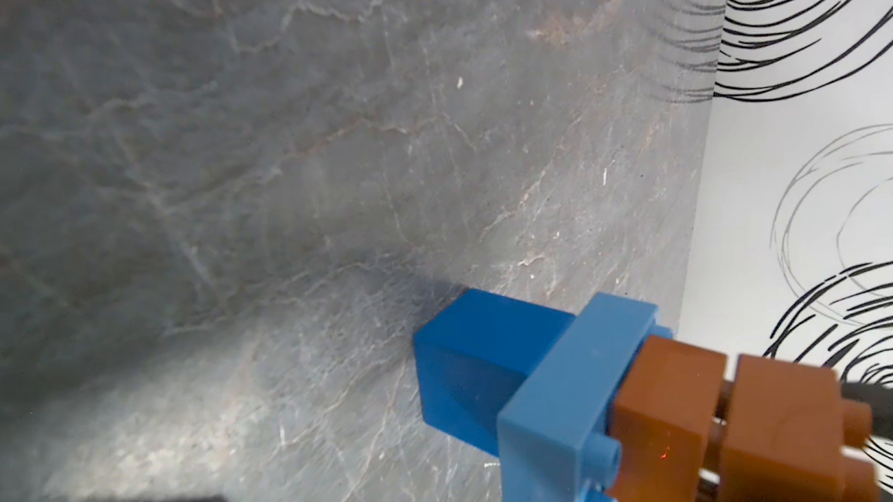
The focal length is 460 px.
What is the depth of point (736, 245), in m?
0.566
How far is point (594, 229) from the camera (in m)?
0.253
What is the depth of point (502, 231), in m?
0.170
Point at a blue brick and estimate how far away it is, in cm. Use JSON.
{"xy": [479, 348], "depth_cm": 12.8}
